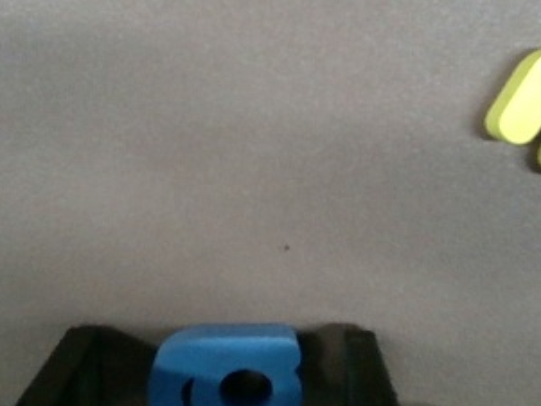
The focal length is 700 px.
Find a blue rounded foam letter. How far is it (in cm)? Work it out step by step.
Pixel: (202, 365)
Opposite edges: (150, 383), (301, 383)
Span in pixels = 301 - 150 = 151 px
Real span ≈ 3.2 cm
Distance = focal length × real span / span in pixels = 700 × 3.2 / 151 = 14.8 cm
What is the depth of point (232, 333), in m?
0.15
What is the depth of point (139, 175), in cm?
15.0
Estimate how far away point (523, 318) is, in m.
0.16
